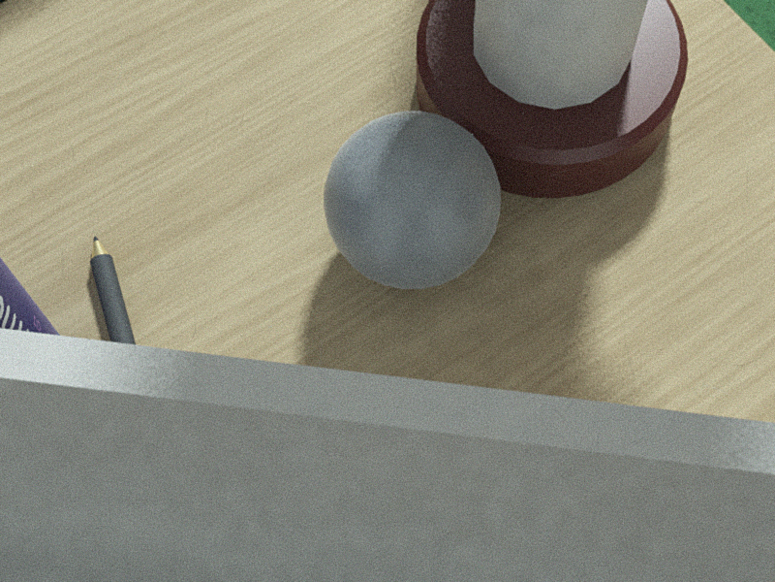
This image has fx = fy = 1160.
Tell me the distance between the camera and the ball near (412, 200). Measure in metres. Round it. 0.40 metres
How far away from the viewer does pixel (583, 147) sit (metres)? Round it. 0.44 metres
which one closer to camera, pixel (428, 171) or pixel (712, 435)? pixel (712, 435)
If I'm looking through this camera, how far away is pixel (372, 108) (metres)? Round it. 0.49 metres
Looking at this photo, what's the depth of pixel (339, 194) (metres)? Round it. 0.42 metres
